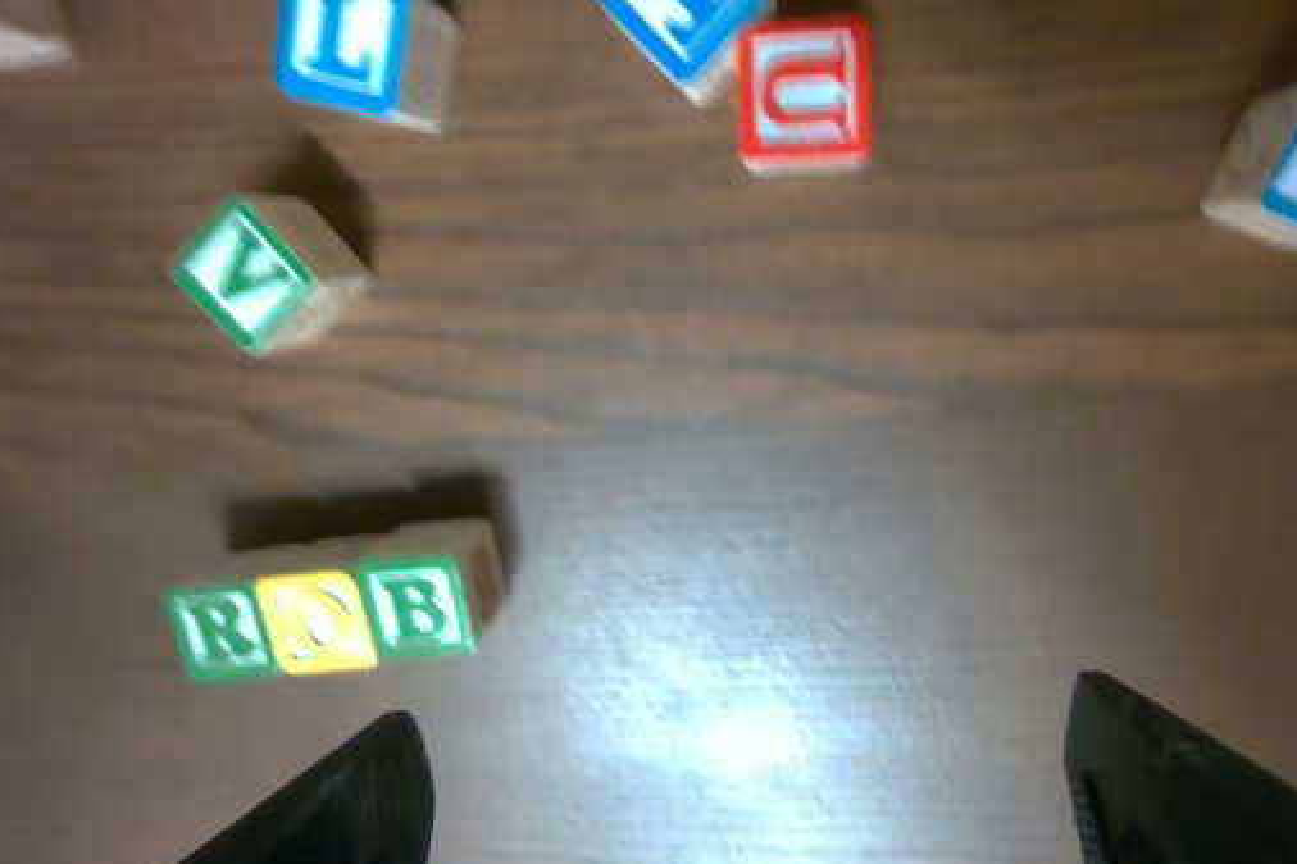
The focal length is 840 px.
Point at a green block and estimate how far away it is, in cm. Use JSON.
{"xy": [219, 626], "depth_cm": 24.0}
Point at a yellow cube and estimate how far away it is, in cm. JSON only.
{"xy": [313, 614], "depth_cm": 23.6}
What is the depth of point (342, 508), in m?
0.26
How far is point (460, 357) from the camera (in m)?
0.24
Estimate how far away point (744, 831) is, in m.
0.28
